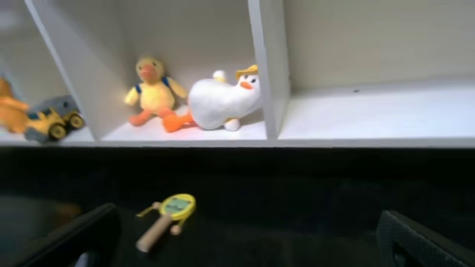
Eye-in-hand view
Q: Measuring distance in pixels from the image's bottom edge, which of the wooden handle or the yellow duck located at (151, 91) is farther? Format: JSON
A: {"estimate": "the yellow duck"}
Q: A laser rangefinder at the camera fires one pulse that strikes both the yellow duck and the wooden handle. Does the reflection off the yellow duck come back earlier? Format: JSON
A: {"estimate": "no"}
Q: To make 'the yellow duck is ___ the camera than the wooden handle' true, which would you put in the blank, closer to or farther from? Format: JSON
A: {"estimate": "farther from"}
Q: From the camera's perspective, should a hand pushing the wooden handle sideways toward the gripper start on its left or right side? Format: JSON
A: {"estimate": "left"}
